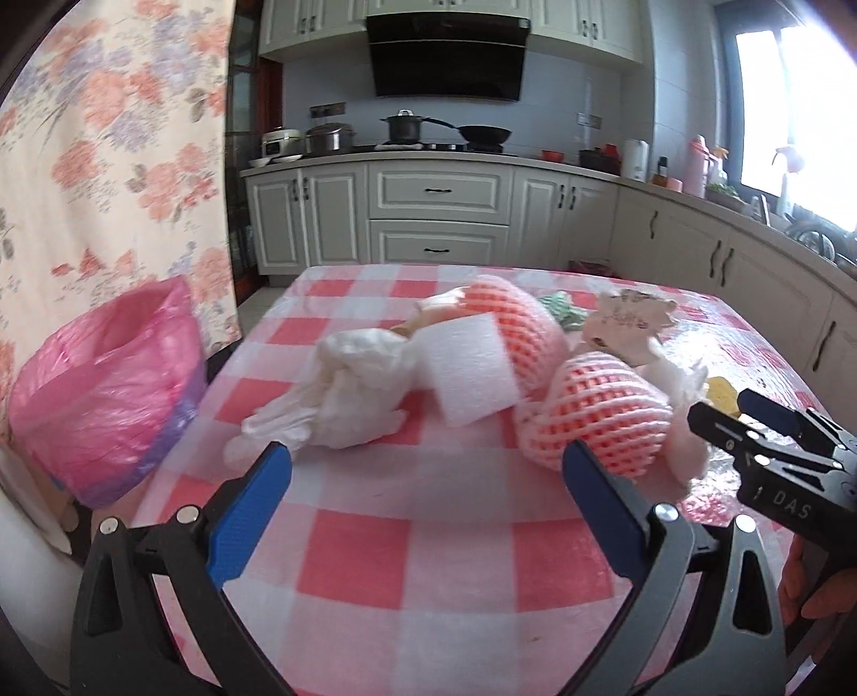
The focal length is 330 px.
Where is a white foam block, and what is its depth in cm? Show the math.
Position in the image: (472, 370)
Opposite edges: (443, 322), (477, 420)
Apparent size = sqrt((477 - 443)**2 + (420 - 322)**2) = 104 px
Actual size ~ 6.2 cm
Distance = focal length * actual size / apparent size = 330 * 6.2 / 104 = 19.7 cm
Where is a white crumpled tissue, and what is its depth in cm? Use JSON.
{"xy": [348, 396], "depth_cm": 19.5}
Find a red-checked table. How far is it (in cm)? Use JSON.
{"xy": [429, 562], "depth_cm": 14.9}
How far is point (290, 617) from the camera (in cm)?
11.6
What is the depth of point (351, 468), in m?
0.200
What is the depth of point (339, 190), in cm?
155.6
